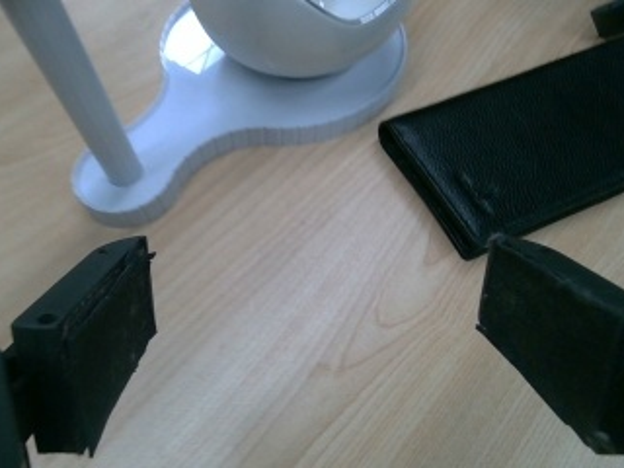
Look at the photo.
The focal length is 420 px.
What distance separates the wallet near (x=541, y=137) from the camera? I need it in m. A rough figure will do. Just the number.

0.25

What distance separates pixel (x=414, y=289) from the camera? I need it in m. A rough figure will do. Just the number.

0.22

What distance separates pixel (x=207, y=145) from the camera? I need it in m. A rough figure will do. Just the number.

0.24

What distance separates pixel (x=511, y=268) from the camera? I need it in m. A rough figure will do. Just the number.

0.09

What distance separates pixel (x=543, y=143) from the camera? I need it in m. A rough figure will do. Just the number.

0.25

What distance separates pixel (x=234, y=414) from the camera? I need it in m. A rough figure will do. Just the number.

0.18

